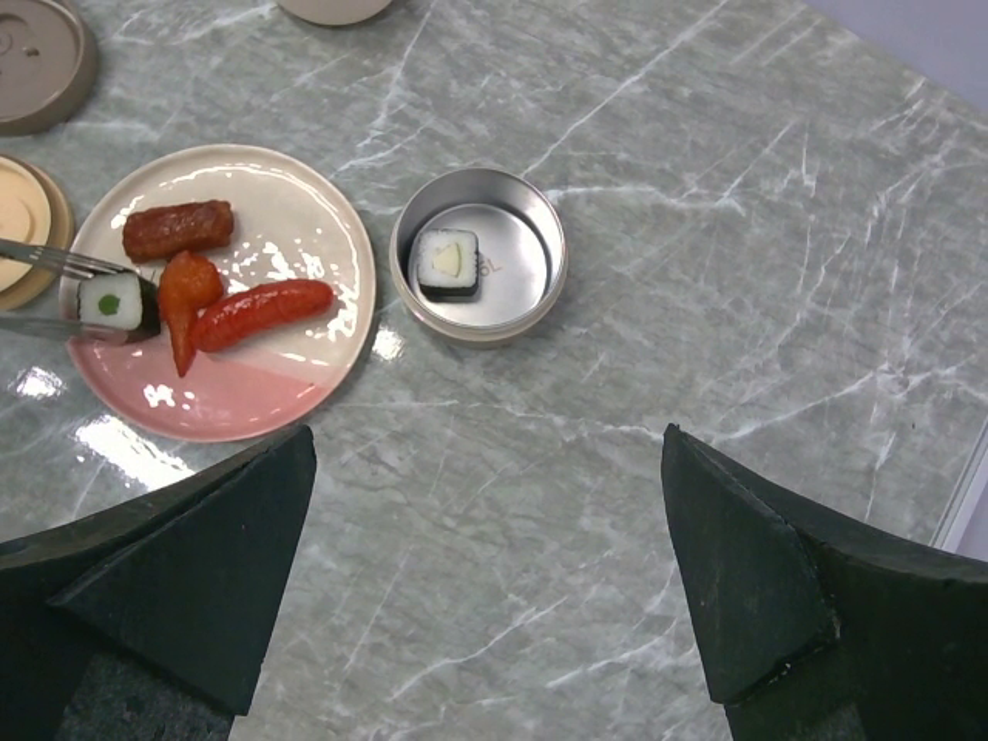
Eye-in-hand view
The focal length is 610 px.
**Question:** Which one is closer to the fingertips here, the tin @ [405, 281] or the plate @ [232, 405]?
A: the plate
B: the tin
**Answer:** B

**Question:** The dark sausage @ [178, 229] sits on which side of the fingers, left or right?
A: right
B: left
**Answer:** B

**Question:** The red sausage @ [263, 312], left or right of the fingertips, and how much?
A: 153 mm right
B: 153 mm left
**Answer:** B

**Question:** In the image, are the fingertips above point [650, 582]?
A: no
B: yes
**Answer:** B

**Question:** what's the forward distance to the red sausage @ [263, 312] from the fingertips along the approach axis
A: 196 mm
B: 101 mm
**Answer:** A

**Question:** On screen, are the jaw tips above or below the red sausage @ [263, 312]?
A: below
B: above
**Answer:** A

